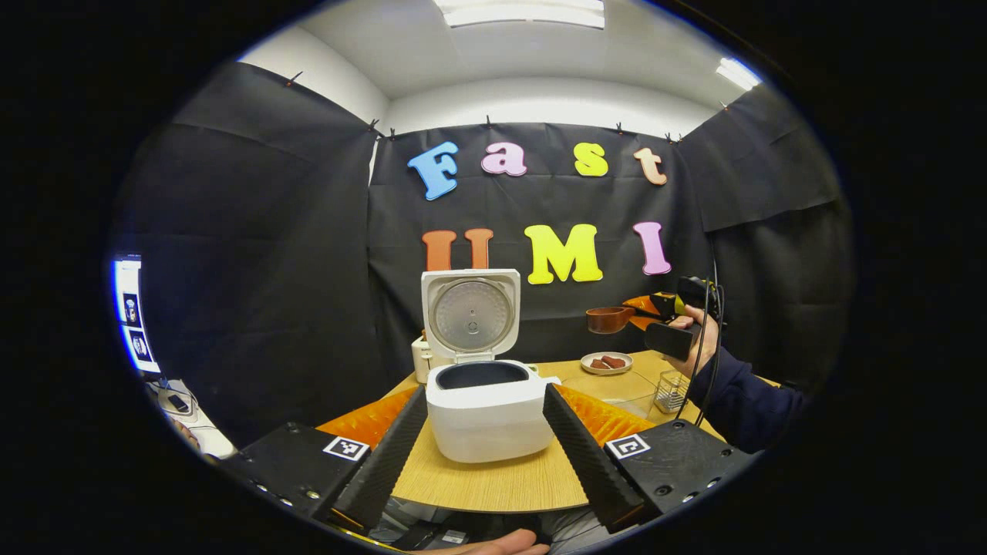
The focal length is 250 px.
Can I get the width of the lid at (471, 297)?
21.8 cm
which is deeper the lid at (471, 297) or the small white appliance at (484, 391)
The lid
